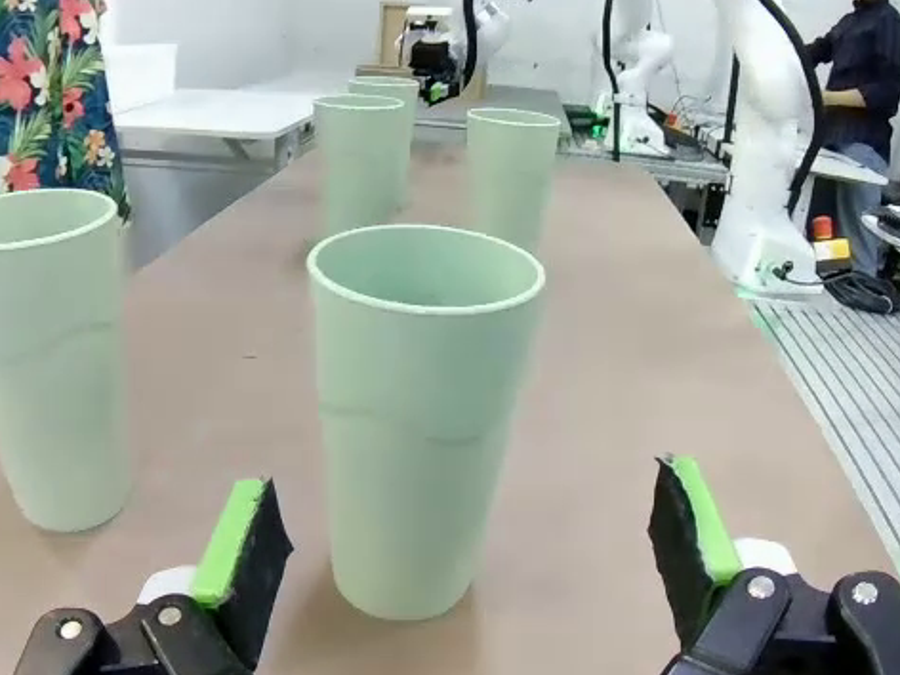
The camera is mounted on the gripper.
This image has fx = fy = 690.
The true width of the mint cup is seven centimetres.
The photo places the mint cup at a depth of twenty-four centimetres.
